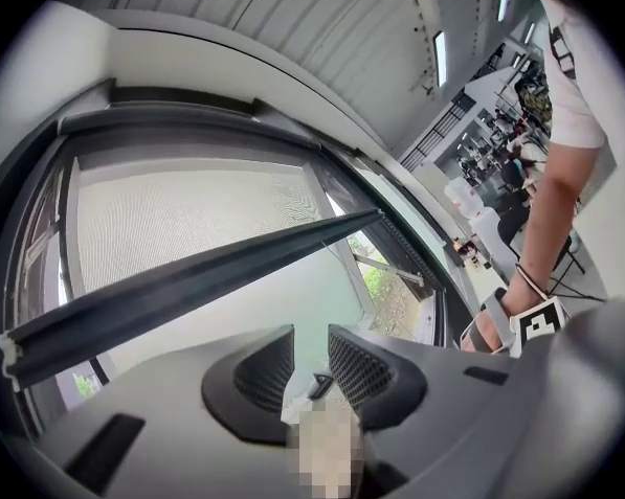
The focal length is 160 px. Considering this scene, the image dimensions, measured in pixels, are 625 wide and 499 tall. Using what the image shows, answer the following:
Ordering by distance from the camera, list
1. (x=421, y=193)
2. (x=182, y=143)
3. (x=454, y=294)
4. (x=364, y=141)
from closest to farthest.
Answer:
1. (x=182, y=143)
2. (x=454, y=294)
3. (x=364, y=141)
4. (x=421, y=193)

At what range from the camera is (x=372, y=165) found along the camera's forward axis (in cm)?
208.4

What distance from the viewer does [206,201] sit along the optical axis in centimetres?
35.4

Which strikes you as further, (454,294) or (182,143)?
(454,294)

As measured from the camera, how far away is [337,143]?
176.7 centimetres

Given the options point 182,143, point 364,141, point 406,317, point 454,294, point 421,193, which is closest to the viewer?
point 182,143

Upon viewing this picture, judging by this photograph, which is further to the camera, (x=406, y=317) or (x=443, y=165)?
(x=443, y=165)

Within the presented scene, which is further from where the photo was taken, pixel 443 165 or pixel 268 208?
pixel 443 165

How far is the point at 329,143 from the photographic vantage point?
162.6 centimetres

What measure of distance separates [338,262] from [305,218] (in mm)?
231

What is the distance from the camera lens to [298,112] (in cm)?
112.3

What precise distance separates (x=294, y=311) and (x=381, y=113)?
10.017ft

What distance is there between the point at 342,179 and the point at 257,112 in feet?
2.788

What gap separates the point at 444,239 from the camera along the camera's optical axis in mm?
1736

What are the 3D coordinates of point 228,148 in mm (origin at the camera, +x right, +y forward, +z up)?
(-238, 375, 290)

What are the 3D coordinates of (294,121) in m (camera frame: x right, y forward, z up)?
(-0.097, 0.725, 0.700)

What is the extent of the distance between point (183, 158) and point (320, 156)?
52.2cm

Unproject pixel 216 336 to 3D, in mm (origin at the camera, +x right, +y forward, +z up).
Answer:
(-206, 282, -186)

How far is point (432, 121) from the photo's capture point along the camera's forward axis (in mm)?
2708

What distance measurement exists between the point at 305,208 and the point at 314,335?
0.459 meters

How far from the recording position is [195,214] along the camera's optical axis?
1.068 feet

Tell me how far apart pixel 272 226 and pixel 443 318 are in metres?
0.570

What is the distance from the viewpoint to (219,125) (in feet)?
0.990
